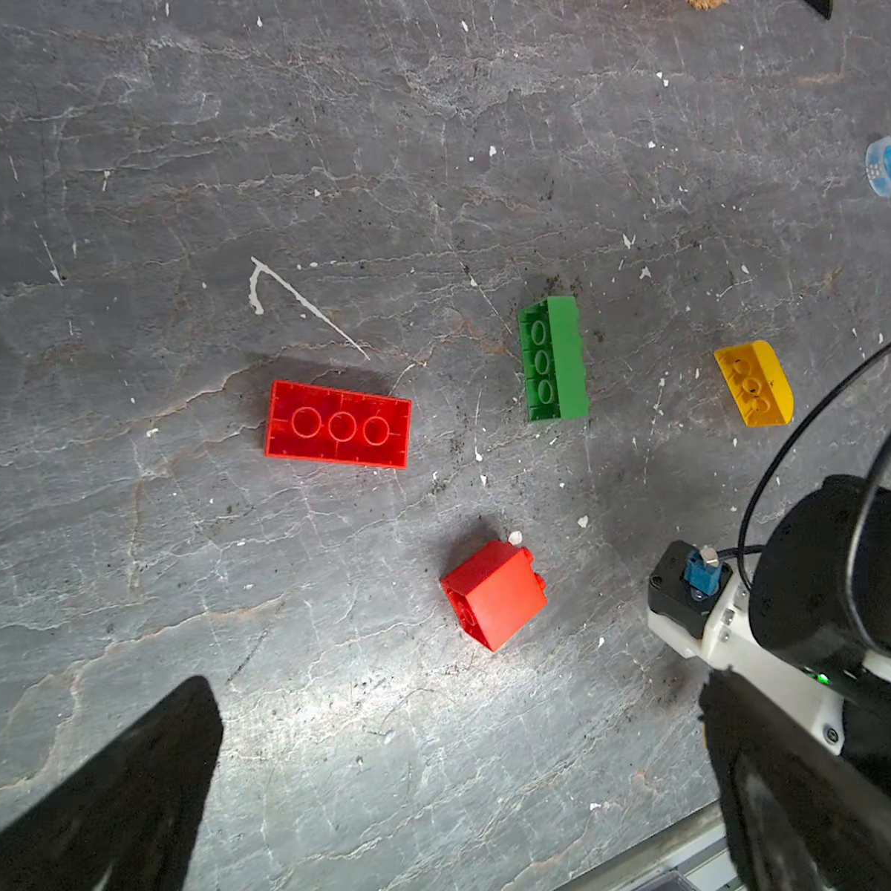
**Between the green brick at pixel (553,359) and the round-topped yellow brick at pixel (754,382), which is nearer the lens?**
the green brick

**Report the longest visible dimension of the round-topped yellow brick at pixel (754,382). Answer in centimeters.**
6.4 centimeters

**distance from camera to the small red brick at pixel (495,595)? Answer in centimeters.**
24.7 centimeters

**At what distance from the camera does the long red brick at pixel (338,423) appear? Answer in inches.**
9.1 inches

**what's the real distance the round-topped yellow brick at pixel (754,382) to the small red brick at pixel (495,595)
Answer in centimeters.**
25.8 centimeters

